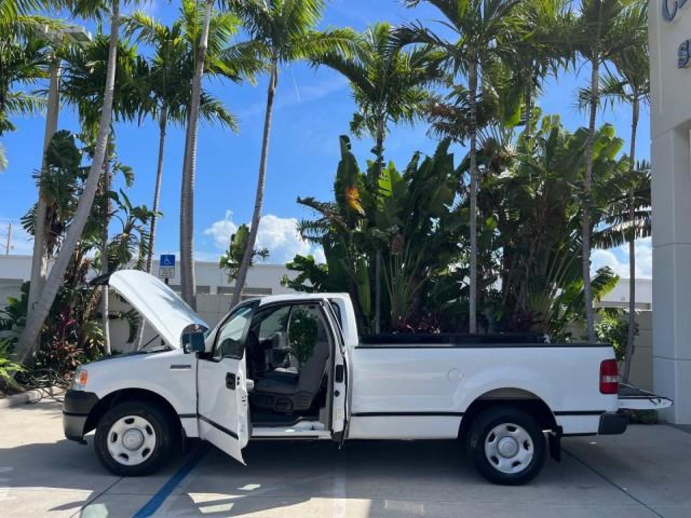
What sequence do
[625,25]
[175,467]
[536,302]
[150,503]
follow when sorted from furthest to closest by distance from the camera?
[536,302] > [625,25] > [175,467] > [150,503]

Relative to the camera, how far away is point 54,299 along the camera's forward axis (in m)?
12.1

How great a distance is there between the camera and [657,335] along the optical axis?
9.73 m

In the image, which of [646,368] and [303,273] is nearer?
[646,368]

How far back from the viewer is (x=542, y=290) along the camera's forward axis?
13.1 metres

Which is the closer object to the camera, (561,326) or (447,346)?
(447,346)

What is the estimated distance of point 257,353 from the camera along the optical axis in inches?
281

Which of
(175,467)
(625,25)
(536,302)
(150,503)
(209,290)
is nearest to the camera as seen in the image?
(150,503)

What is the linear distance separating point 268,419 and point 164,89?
1013 cm

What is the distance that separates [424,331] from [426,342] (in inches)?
191

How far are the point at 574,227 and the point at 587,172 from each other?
5.92 ft

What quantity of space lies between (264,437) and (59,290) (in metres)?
8.75

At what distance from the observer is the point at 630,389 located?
6.88 meters

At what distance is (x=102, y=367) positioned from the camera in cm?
638

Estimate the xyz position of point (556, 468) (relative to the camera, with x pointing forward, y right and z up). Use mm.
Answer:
(6887, 2344, -2328)

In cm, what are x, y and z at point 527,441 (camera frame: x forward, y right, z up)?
(616, 181, -182)

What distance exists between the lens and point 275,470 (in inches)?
262

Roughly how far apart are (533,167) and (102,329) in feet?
31.4

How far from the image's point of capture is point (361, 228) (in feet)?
44.9

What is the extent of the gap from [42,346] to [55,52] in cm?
615

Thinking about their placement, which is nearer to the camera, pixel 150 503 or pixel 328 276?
pixel 150 503

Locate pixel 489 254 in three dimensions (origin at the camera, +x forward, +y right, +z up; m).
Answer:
(13.42, 3.11, 0.09)

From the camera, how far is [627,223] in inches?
503
